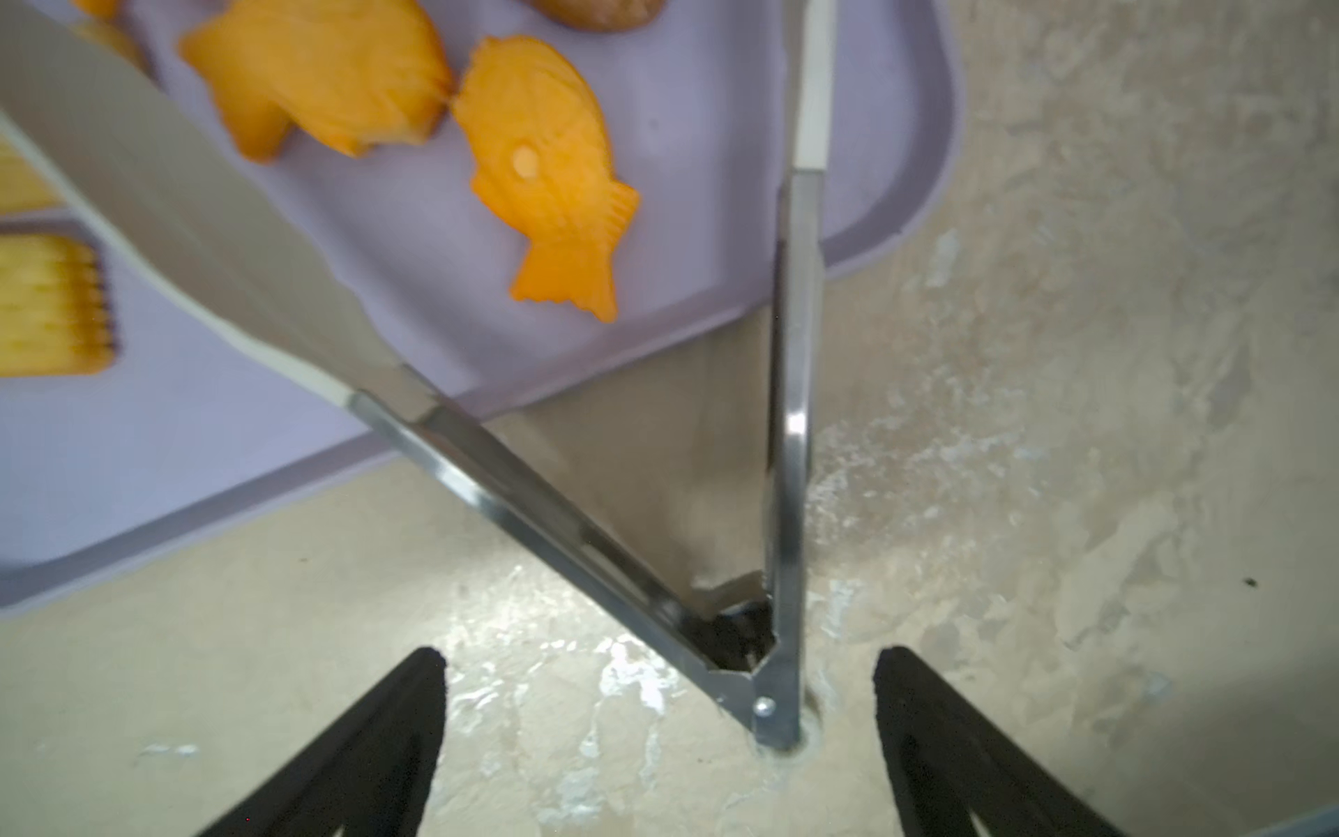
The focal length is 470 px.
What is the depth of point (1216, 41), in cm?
13.1
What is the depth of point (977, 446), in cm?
14.4
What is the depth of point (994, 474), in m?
0.145
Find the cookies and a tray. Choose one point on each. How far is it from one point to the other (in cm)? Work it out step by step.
Cookies: at (542, 165), depth ≈ 11.2 cm
Tray: at (688, 144), depth ≈ 12.9 cm
Gap in the image plane ≈ 3.8 cm
Depth gap = 12.9 - 11.2 = 1.7 cm
Total distance = √(gap in the image plane² + depth gap²) = √(3.8² + 1.7²) = 4.2 cm
